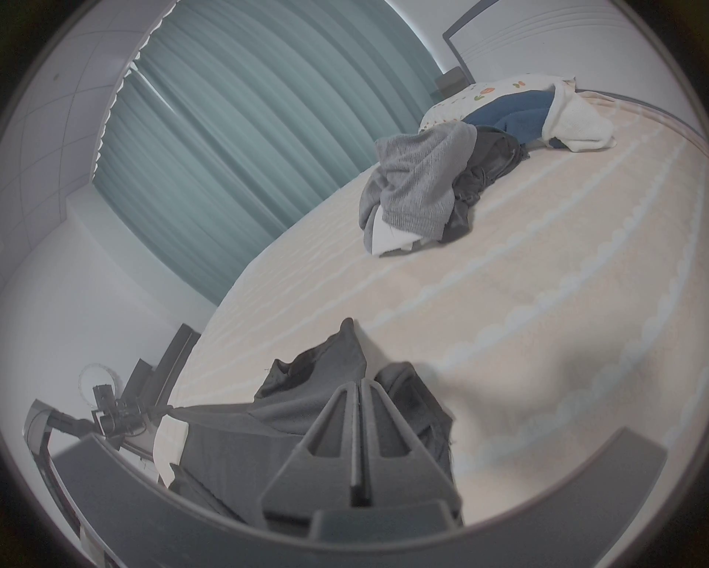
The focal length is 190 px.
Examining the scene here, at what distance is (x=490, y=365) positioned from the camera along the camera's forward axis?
11.7cm

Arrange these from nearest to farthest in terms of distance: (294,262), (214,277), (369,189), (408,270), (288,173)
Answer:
(408,270) < (369,189) < (294,262) < (288,173) < (214,277)

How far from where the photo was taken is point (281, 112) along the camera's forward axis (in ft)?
3.122

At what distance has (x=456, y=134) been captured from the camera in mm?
191

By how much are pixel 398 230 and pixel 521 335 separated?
0.600 ft

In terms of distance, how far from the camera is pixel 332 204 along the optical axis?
85.5 cm

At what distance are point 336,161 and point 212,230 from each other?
1296mm

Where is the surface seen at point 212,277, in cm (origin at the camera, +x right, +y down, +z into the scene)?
(-162.4, -7.2, 188.6)

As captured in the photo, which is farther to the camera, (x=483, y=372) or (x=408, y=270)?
(x=408, y=270)

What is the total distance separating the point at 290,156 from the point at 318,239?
98.0 centimetres

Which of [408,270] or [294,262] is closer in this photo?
[408,270]

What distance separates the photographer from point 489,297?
0.150 metres

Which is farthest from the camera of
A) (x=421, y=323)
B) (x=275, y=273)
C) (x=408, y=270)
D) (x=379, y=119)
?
(x=379, y=119)

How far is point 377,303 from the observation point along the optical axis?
0.239 m

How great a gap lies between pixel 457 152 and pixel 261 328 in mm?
495

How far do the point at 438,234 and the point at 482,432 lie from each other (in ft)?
0.652

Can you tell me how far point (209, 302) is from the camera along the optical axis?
2.133m

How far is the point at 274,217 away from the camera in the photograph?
4.759 ft

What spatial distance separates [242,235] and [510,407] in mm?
1915

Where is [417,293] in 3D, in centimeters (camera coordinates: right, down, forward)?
(7.1, 1.1, 20.8)

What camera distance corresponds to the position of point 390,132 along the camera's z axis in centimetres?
106.7

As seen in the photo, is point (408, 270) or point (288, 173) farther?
point (288, 173)

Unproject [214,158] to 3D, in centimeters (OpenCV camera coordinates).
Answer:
(-107.0, -96.3, 109.6)
